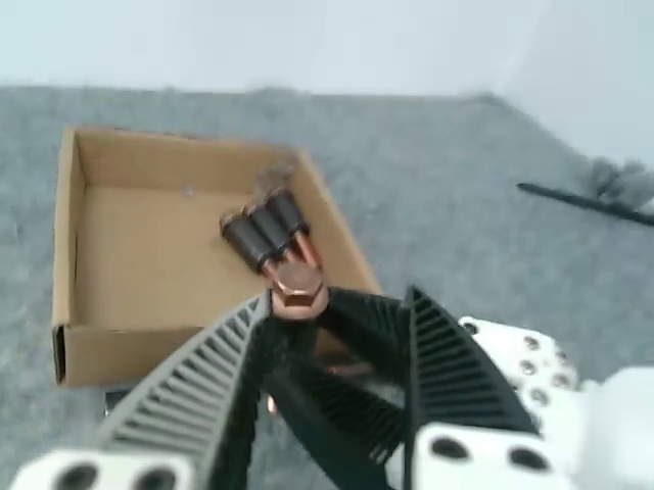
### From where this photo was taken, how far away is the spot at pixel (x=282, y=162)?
36.3 centimetres

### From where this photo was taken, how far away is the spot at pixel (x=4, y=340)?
23.3 centimetres

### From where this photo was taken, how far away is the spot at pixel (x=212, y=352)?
10.2 centimetres

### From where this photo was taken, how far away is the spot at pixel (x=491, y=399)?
8.7 centimetres

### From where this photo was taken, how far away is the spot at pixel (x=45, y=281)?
26.6 centimetres

